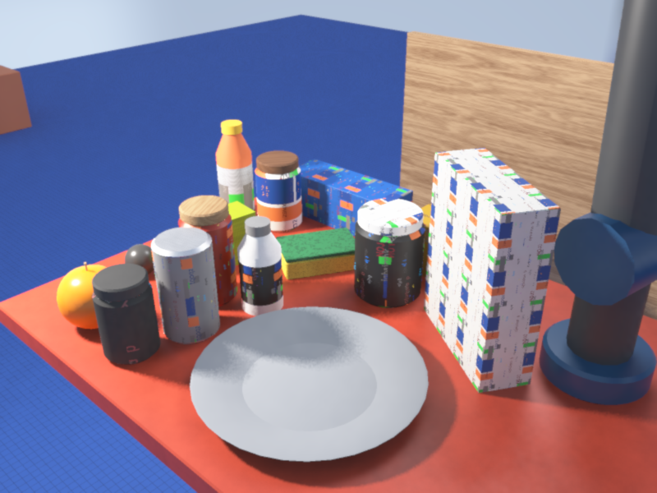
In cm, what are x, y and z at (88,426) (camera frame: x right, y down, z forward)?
(-60.9, 45.5, 172.1)

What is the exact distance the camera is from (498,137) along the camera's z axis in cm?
126.6

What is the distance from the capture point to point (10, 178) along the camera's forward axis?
10.324 feet

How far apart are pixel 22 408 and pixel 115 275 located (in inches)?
49.74

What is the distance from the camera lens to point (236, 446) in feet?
2.018

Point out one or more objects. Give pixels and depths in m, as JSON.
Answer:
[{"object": "can", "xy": [186, 284], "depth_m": 0.739}, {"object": "jar", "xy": [279, 190], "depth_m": 0.988}]

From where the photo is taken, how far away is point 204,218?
2.578 feet

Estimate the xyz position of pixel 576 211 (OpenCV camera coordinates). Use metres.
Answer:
(0.442, -0.062, 1.212)

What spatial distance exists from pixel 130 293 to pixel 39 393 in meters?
1.308

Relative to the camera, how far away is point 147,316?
2.398ft

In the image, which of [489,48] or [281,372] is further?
[489,48]

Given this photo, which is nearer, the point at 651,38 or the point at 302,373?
the point at 651,38

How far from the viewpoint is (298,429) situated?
2.147 feet

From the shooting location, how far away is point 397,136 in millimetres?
3630

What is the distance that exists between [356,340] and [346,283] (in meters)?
0.137

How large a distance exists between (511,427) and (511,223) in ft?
0.668

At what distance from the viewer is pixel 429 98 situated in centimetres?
133.9

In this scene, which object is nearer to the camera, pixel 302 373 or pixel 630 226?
pixel 630 226
